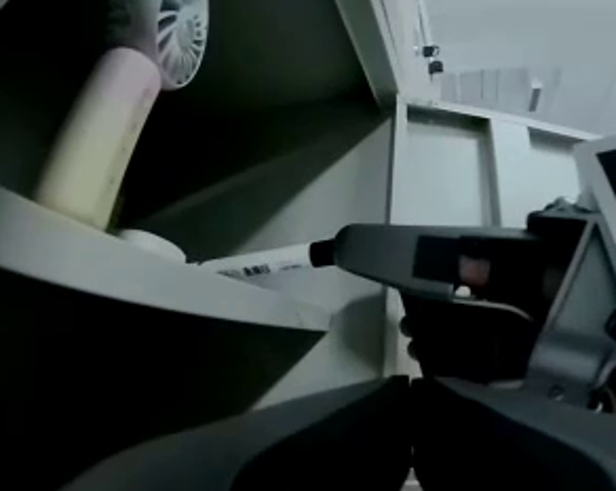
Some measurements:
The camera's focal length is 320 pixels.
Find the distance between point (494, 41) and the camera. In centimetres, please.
148.8 cm
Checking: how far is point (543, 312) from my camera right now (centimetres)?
9.8 cm
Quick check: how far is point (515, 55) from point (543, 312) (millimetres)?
2200 mm
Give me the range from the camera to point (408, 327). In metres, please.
0.185 m
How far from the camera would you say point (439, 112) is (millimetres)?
285 mm
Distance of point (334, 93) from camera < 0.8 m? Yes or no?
Yes
